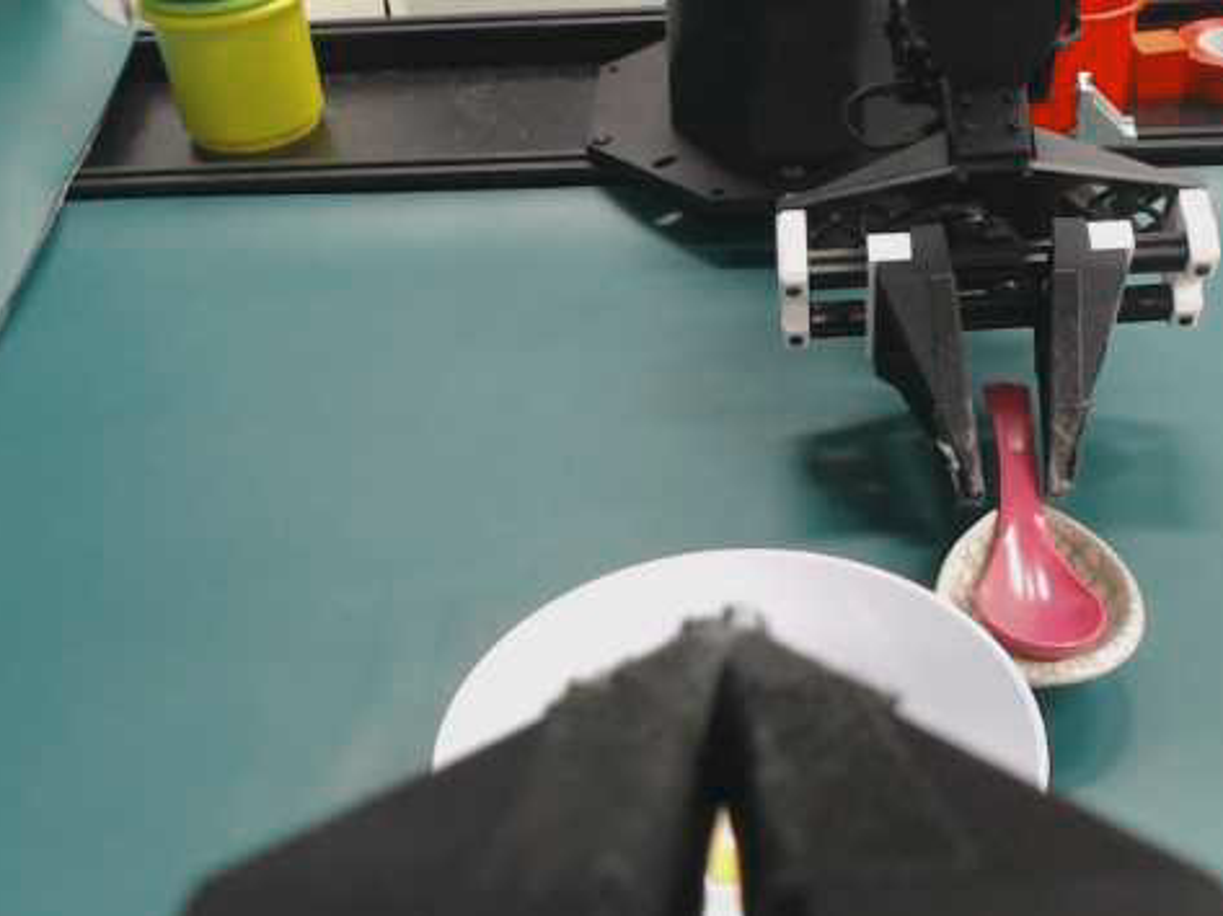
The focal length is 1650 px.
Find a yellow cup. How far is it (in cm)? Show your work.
Location: (236, 65)
Opposite edges: (169, 78), (321, 78)
Size in the image = 321 - 169 = 152 px
Real size ≈ 7.2 cm
Depth = focal length × real size / size in the image = 1650 × 7.2 / 152 = 78.2 cm
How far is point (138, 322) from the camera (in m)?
0.689
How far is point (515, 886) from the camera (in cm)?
7.0
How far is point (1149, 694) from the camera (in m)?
0.493
